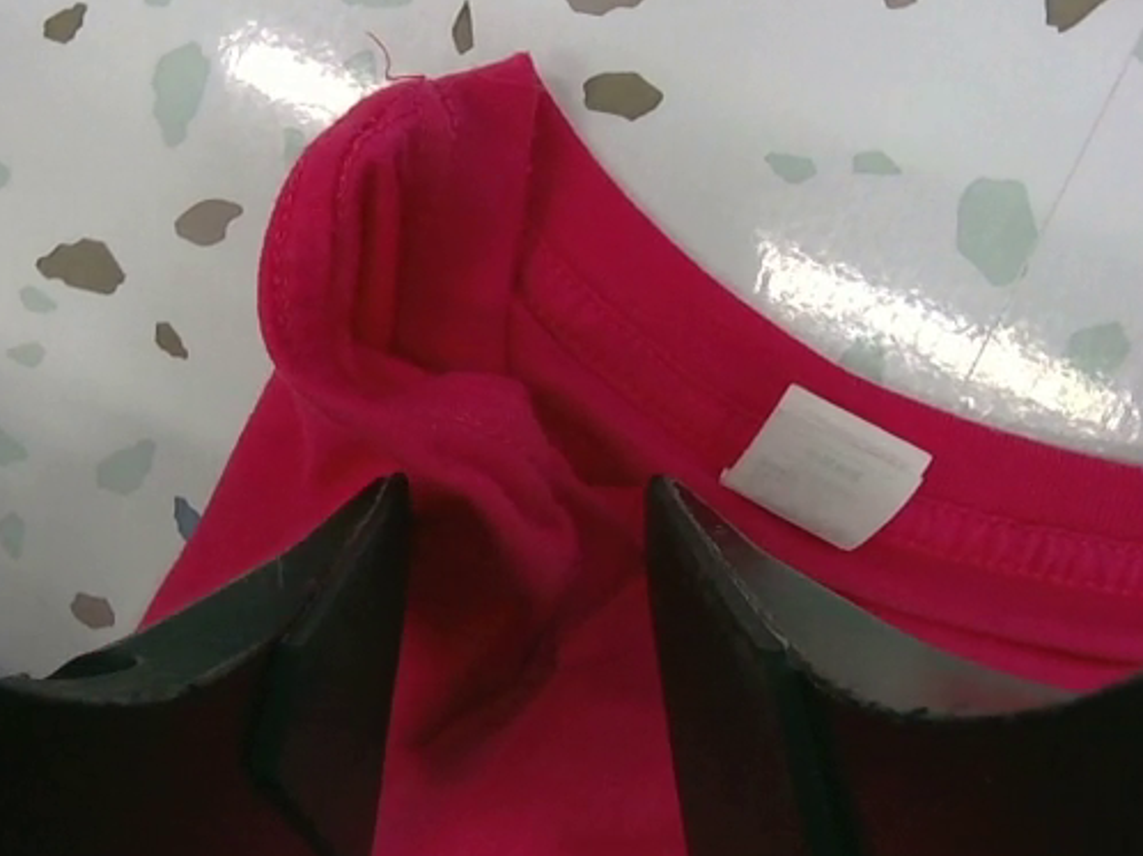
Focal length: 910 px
Input: Give me the width of the white neck tag located at (x=829, y=464), please. I need it in centimetres.
Output: 2.8 cm
Input: How far is the collar located at (x=467, y=288) from where the picture was taken (centimetres)?
Output: 16.0 cm
